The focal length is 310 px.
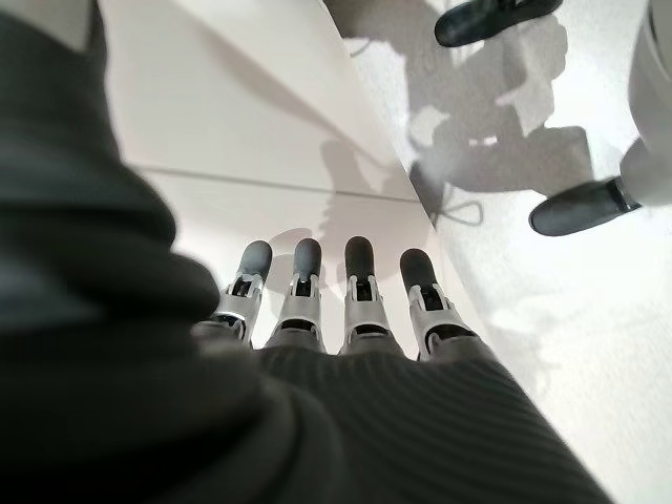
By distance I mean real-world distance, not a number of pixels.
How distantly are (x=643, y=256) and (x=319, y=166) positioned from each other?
1.682 ft

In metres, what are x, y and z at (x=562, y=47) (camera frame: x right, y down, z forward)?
(0.386, -0.314, 0.466)

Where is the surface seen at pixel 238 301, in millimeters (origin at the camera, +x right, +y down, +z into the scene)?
(-23, 16, 102)

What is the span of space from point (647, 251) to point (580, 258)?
8.0 cm

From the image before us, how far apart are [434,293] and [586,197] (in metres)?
0.482

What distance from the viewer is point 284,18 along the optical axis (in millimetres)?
360

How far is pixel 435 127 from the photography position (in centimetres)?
56.5

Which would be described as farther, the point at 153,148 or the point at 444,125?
the point at 444,125

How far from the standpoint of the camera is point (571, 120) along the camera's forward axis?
18.47 inches

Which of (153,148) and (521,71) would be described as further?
(521,71)

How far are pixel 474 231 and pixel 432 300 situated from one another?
516mm

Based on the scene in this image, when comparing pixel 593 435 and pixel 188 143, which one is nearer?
pixel 188 143

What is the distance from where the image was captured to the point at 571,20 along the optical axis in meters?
0.456

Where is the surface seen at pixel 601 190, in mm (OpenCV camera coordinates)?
(397, -86, 419)

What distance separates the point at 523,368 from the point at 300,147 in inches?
21.61

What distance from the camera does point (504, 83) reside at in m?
0.504

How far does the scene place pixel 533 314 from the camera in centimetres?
52.0

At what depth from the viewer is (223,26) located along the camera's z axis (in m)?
0.237

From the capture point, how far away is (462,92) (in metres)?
0.538

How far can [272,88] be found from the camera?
0.259 metres

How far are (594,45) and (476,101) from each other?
16.8 centimetres
